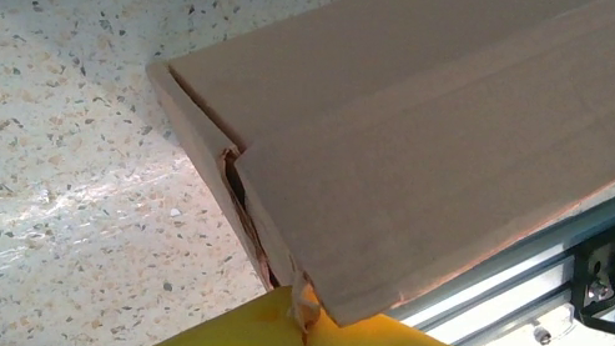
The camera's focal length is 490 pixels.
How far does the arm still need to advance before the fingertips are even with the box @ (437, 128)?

20 mm

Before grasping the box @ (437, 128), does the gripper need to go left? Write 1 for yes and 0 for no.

0

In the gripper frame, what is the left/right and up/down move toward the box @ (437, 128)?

right 26 mm, up 31 mm

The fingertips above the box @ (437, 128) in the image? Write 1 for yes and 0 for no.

0

